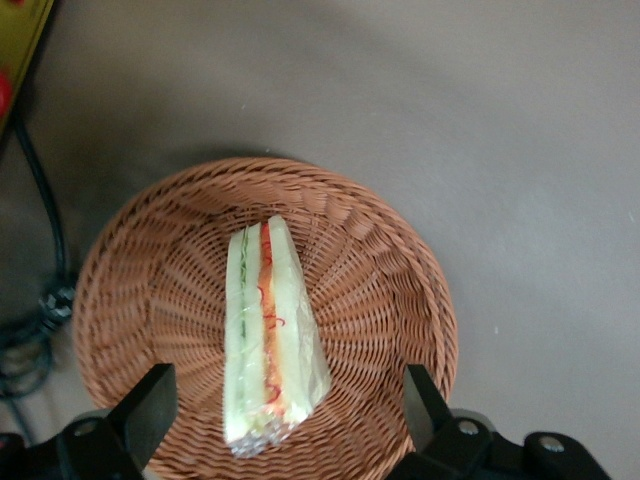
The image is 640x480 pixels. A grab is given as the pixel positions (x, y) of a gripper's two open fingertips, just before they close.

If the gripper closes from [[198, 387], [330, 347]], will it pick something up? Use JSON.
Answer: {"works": true}

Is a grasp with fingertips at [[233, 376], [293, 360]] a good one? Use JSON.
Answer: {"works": false, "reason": "too_narrow"}

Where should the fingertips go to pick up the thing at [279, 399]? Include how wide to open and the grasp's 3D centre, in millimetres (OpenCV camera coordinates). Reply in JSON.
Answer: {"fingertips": [[203, 371], [320, 346]], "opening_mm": 77, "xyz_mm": [-38, 72, 243]}

